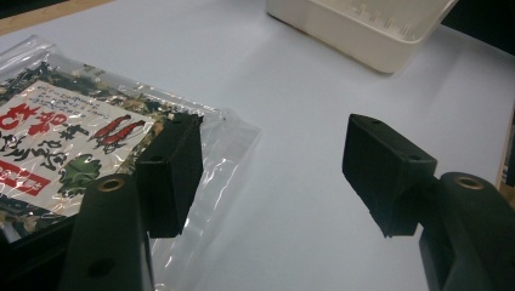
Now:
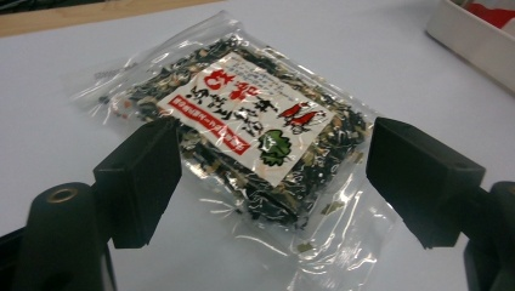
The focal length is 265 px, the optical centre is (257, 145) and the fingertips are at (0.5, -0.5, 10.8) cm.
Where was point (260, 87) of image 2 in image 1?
[69, 113]
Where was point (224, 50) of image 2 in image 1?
[29, 80]
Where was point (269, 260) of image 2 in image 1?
out of view
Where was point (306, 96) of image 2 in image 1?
[126, 109]
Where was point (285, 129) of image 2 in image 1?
[96, 151]
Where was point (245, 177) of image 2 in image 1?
[35, 220]
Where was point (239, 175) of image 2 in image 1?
[29, 219]
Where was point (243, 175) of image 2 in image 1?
[33, 218]
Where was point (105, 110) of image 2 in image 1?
out of view
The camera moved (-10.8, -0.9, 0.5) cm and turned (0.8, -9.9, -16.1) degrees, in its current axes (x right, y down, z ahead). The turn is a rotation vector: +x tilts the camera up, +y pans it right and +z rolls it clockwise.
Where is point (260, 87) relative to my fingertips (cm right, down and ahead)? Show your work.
In image 1: (69, 113)
Lens distortion: small
With the camera's turn undone = (69, 113) rotated by (-0.8, 9.9, 16.1) degrees = (144, 80)
Disparity in x = 144 - 260 = -116 px
Pixels from centre = 144 - 257 = -113 px
Depth = (focal length * move right - pixels from centre * move ahead) / disparity = (265 * (-10.8) - (-113) * 0.5) / (-116) = (-2862 - (-56.5)) / (-116) = -2805.5 / (-116) = 24.2 cm
Right of the camera = (x - centre x) * depth / focal length = (260 - 257) * 24.2 / 265 = 0.3 cm
Down from the camera = (y - centre y) * depth / focal length = (87 - 145) * 24.2 / 265 = -5.3 cm
Offset = (right, down, depth) - fingertips = (0.3, -5.3, 24.2) - (0.5, -0.5, 10.8) = (-0.2, -4.8, 13.4) cm
Is that point where the fingertips would close? no
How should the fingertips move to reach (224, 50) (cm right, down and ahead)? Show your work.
In image 1: (29, 80)
Lens distortion: small
With the camera's turn undone = (29, 80) rotated by (-0.8, 9.9, 16.1) degrees = (121, 43)
Disparity in x = 121 - 224 = -103 px
Pixels from centre = 121 - 257 = -136 px
Depth = (focal length * move right - pixels from centre * move ahead) / disparity = (265 * (-10.8) - (-136) * 0.5) / (-103) = (-2862 - (-68)) / (-103) = -2794 / (-103) = 27.1 cm
Right of the camera = (x - centre x) * depth / focal length = (224 - 257) * 27.1 / 265 = -3.4 cm
Down from the camera = (y - centre y) * depth / focal length = (50 - 145) * 27.1 / 265 = -9.7 cm
Offset = (right, down, depth) - fingertips = (-3.4, -9.7, 27.1) - (0.5, -0.5, 10.8) = (-3.9, -9.2, 16.3) cm
Is that point where the fingertips would close? no
